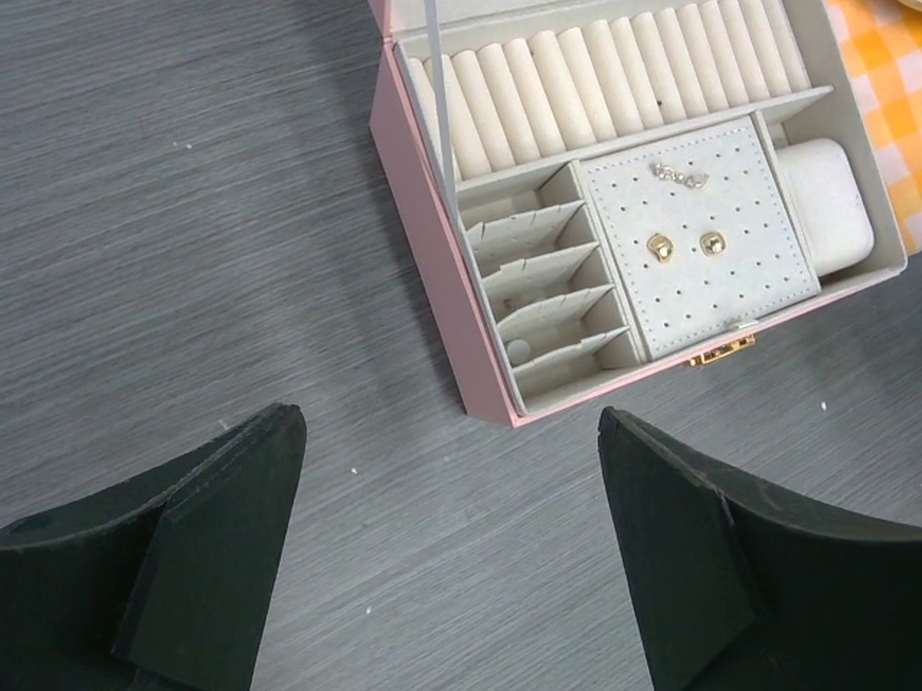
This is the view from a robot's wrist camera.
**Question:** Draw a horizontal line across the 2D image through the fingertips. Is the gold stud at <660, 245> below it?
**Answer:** No.

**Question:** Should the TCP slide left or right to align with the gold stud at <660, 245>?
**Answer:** Right, I think.

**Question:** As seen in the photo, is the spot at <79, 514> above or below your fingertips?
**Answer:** In the photo, the spot at <79, 514> is below the fingertips.

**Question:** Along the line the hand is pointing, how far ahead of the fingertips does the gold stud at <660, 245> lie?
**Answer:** 0.119 m ahead.

